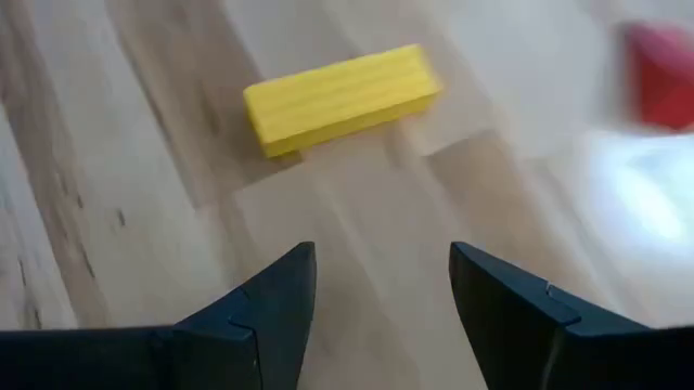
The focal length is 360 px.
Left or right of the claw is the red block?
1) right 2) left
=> 1
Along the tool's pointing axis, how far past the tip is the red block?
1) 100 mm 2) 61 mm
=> 1
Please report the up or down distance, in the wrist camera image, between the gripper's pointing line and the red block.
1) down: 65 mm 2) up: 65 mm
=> 2
